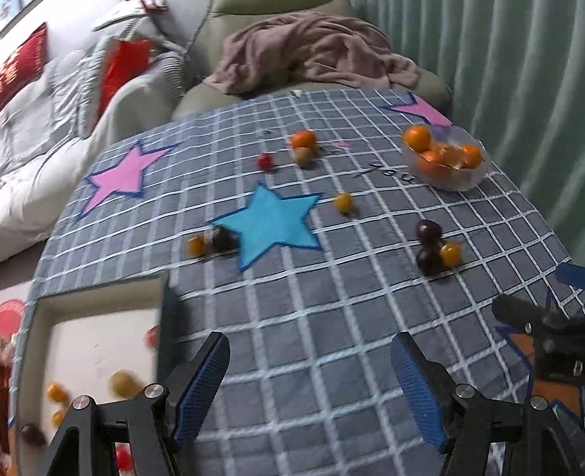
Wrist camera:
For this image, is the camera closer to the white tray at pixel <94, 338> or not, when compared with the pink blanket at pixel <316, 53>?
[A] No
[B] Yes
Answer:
B
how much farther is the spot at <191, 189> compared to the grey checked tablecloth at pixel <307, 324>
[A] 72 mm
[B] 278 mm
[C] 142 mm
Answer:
C
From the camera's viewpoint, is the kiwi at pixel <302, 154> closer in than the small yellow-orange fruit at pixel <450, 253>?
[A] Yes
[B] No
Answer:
B
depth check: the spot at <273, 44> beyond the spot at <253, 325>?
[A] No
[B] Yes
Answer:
B
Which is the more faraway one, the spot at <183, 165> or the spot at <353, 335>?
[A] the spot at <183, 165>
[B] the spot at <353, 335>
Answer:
A
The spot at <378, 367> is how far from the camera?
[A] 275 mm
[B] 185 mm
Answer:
B
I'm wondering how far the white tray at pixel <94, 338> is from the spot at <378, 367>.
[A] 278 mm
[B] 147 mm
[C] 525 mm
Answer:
A
